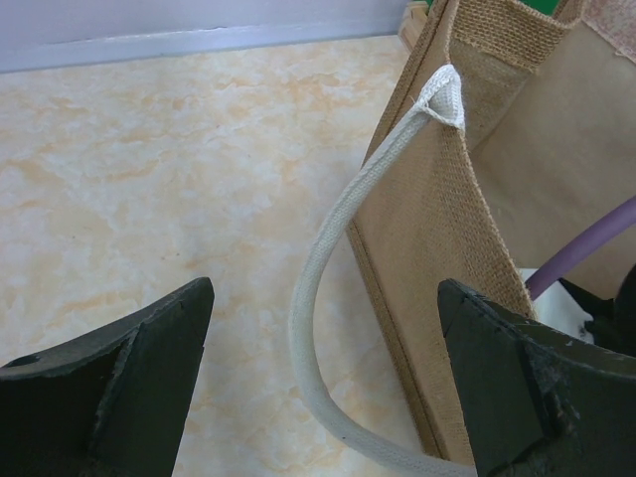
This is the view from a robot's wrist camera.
From the wrist camera's view, on which side of the gripper, right or left, could another object sit without sharing the pale strap handle seen at (x=438, y=103)'s side? -> Left.
Quick one, camera's view: which side of the pale strap handle seen at (x=438, y=103) is closer to the gripper, left or right? -> Left.
